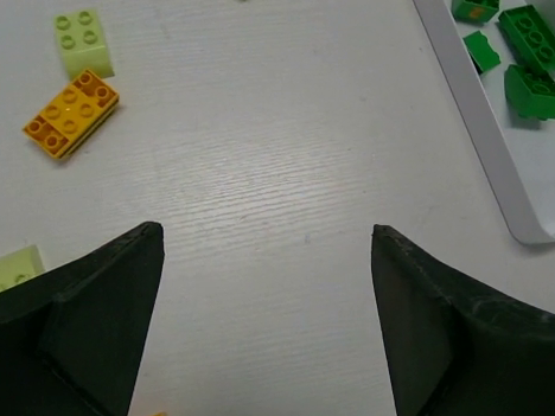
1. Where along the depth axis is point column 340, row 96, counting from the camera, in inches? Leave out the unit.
14.5
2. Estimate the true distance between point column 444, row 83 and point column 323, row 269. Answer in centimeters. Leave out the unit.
18.5
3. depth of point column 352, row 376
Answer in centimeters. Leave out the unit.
33.2
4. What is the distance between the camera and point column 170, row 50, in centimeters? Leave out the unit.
35.9
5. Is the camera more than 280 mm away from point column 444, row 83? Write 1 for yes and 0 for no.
1
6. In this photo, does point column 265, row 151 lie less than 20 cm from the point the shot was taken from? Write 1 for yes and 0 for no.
0
